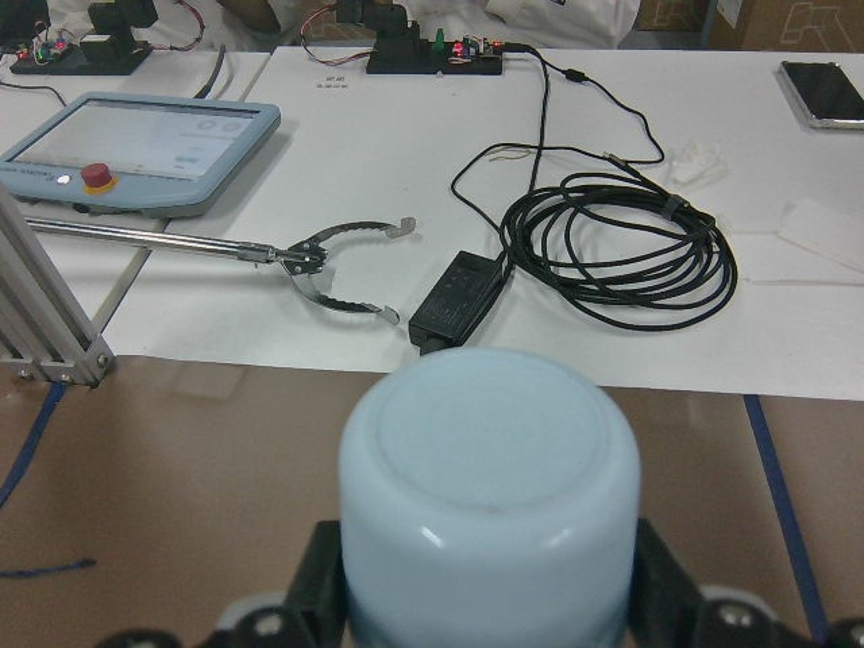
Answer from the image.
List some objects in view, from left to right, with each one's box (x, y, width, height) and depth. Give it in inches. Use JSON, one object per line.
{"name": "blue teach pendant tablet", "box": [0, 93, 281, 124], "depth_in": 29.1}
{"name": "aluminum profile frame", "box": [0, 185, 113, 201], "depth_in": 16.0}
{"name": "black electronic device", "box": [11, 0, 147, 76], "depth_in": 36.3}
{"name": "metal reacher grabber tool", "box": [26, 217, 390, 108], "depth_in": 24.3}
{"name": "black electronic device", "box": [336, 0, 166, 76], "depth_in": 35.5}
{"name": "black power adapter", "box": [409, 251, 97, 104], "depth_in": 22.4}
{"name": "coiled black cable", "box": [498, 158, 239, 174], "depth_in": 23.6}
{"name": "black smartphone", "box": [780, 61, 84, 69], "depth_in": 31.5}

